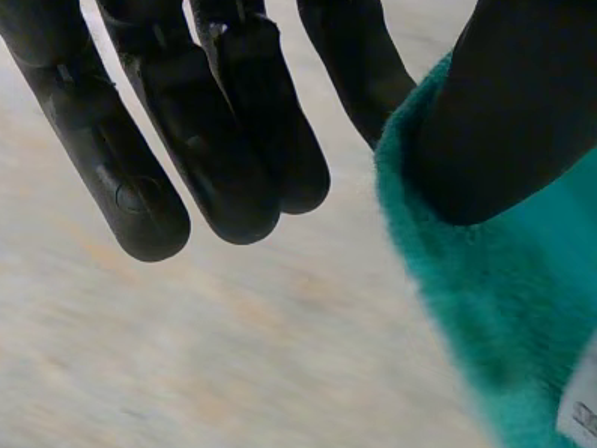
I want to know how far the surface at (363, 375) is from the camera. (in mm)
533 millimetres.

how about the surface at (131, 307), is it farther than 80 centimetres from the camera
No.

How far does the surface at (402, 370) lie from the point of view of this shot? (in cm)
53.0 centimetres.

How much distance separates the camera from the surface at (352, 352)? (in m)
0.539 metres.

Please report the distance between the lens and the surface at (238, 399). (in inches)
21.3 inches.

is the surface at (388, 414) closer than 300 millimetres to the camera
No.

